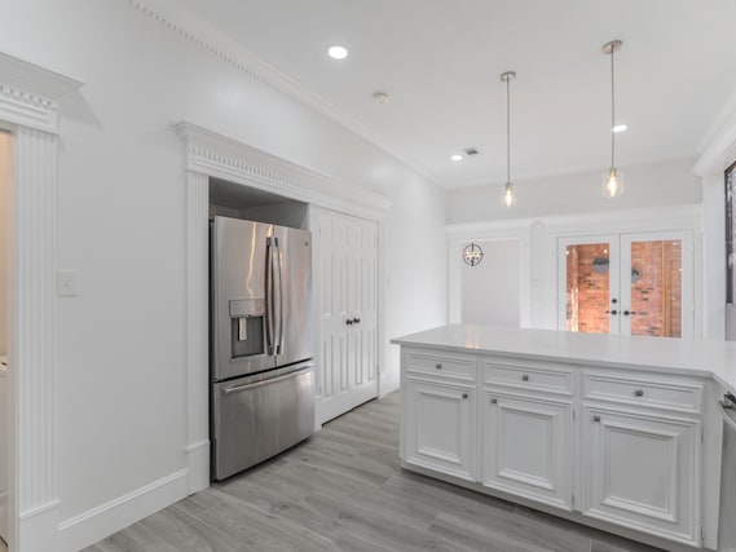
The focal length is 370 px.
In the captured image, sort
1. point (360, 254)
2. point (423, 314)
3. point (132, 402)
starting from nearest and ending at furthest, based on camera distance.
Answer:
1. point (132, 402)
2. point (360, 254)
3. point (423, 314)

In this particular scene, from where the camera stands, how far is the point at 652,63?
265cm

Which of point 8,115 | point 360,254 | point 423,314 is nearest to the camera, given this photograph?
point 8,115

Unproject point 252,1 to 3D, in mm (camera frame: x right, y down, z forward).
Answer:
(-664, -1595, 2184)

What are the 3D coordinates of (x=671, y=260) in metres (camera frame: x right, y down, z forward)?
(3.90, -0.20, 4.59)

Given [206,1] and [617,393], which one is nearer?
[617,393]

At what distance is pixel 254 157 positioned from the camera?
8.80 ft

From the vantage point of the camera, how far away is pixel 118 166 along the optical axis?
203 centimetres

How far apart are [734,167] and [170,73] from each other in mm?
5359

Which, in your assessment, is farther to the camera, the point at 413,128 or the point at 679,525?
the point at 413,128

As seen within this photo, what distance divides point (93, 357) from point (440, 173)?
15.5 ft

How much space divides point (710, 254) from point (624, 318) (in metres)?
1.21

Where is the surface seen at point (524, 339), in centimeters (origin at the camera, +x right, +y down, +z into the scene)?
(106, 43, 246)

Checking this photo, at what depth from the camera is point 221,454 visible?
8.01 feet

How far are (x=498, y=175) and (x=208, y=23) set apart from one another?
4331mm

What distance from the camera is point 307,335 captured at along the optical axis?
313 centimetres

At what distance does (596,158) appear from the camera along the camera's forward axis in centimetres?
475

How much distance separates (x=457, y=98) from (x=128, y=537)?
3.78 metres

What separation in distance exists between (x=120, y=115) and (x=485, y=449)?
2.77 metres

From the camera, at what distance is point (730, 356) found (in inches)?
74.9

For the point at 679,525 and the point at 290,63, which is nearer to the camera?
the point at 679,525

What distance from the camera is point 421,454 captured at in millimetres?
2427

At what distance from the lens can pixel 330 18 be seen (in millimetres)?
2308
